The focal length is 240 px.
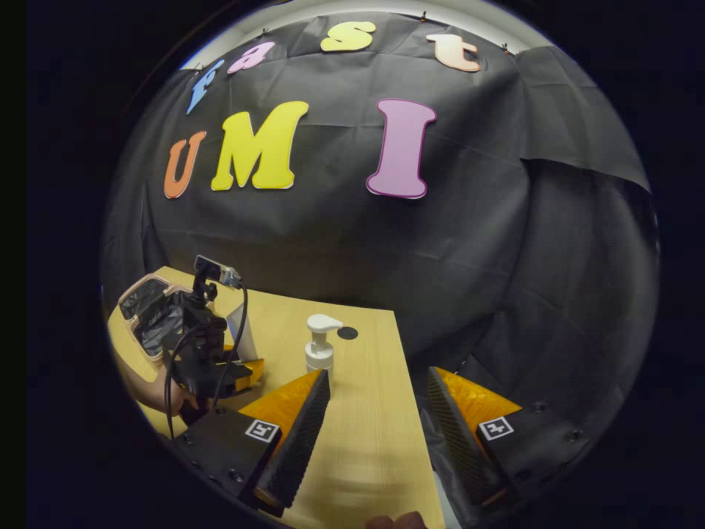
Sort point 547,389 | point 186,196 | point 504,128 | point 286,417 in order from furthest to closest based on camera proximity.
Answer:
point 186,196 → point 504,128 → point 547,389 → point 286,417

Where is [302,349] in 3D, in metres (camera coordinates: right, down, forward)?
(-0.117, 0.216, 0.511)

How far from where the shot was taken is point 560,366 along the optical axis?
0.452m

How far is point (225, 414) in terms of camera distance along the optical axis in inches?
2.70

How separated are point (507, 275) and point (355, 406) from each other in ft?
2.322

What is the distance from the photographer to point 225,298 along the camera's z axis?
71.7cm

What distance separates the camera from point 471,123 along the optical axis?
1.889 ft

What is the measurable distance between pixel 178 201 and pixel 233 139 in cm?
35.3

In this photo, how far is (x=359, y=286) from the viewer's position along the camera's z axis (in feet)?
2.469

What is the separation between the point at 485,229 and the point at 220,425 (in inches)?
31.78

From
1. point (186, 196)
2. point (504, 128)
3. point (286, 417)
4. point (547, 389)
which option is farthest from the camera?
point (186, 196)

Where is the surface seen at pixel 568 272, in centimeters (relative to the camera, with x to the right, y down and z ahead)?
(62.7, 0.4, 49.2)

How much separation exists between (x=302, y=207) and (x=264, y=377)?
1.665 ft

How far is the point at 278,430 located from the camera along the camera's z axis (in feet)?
0.217

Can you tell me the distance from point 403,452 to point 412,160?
29.77 inches

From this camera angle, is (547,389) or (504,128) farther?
(504,128)

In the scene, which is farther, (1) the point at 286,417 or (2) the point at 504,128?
(2) the point at 504,128

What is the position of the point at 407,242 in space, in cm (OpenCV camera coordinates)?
(16.1, -7.5, 69.8)

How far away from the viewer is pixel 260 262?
2.488 ft

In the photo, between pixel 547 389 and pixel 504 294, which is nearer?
pixel 547 389

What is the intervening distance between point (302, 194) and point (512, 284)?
0.769m

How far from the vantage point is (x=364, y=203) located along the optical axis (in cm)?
65.5

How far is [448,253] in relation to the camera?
27.80 inches
